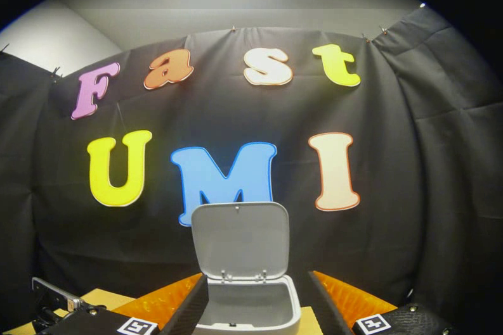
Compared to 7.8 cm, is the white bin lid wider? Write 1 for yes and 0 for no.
1
